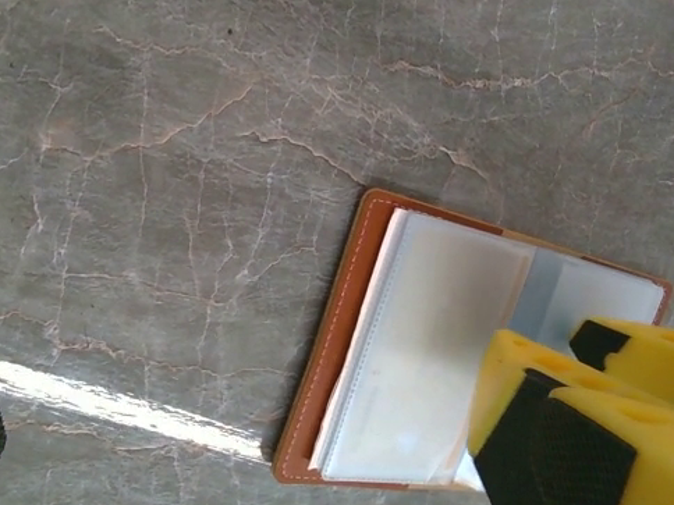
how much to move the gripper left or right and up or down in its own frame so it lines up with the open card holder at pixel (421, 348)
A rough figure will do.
5 centimeters to the right and 5 centimeters down.
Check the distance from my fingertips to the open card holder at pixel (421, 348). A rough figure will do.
About 11 centimeters.
